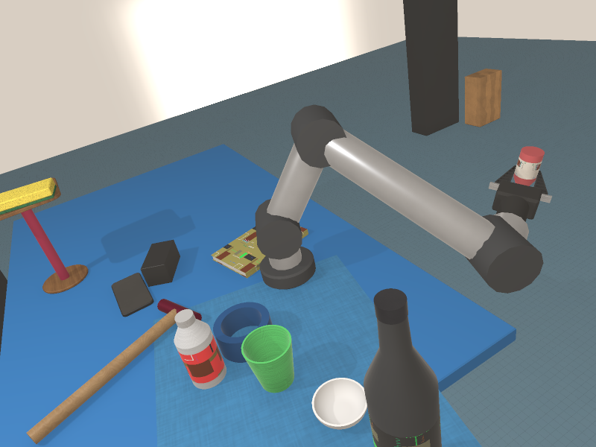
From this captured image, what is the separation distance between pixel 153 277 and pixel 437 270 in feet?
4.024

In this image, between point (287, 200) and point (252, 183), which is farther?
point (252, 183)

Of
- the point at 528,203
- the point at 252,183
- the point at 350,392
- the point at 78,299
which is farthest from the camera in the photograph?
the point at 252,183

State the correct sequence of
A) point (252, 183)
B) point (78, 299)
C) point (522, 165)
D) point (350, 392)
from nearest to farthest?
point (350, 392) → point (522, 165) → point (78, 299) → point (252, 183)

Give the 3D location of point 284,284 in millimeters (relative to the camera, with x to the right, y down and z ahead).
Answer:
(-29, 128, 918)

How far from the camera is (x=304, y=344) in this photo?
2.574 feet

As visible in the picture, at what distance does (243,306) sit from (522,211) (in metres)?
0.535

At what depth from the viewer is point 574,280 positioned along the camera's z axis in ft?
5.359

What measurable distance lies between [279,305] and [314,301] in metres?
0.070

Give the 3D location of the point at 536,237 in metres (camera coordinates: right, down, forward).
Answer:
(1.021, 0.059, 1.891)

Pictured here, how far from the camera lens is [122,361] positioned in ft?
2.660

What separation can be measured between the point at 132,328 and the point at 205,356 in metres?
0.283

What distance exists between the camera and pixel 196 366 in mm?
715

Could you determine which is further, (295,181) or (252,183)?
(252,183)

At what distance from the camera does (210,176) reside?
61.03 inches

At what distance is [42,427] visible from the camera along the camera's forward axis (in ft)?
2.338

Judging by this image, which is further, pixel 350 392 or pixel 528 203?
pixel 528 203

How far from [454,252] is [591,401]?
0.792m

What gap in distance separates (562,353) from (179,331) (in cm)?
124.4

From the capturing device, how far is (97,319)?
97.0 centimetres

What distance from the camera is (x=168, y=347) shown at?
0.847m

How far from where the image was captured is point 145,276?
1023mm

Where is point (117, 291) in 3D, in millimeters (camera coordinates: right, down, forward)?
(-423, 160, 1033)
